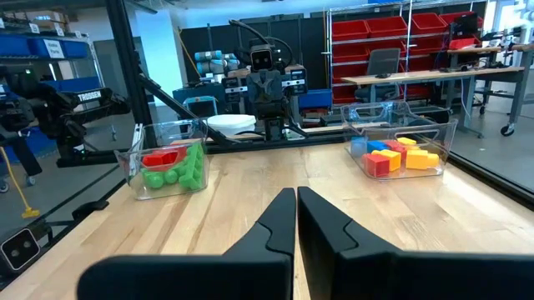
Input: To grab the blue block near column 375, row 145, should the gripper move toward the right or left side of the image?
Output: Right.
Input: Taking x to grow rightward, would the offset dx = x_centre - x_object for the blue block near column 375, row 145 be positive or negative?
Output: Negative.
